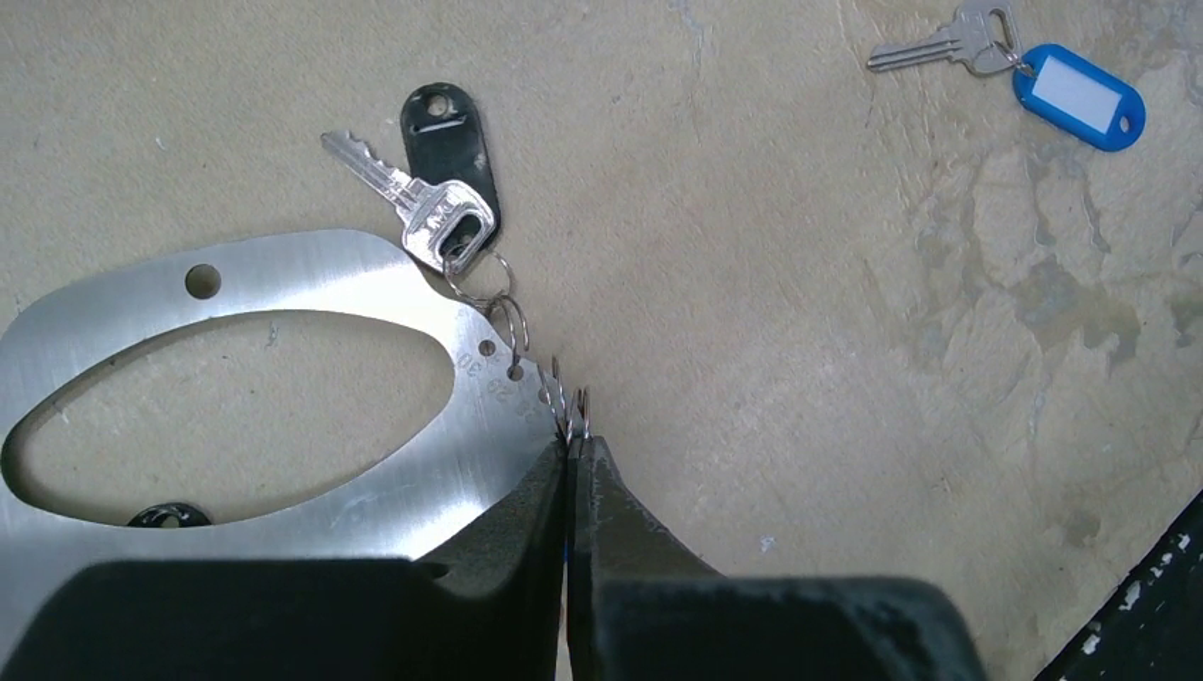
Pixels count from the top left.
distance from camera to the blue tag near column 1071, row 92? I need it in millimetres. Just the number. 196
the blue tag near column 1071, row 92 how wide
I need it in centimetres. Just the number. 2.3
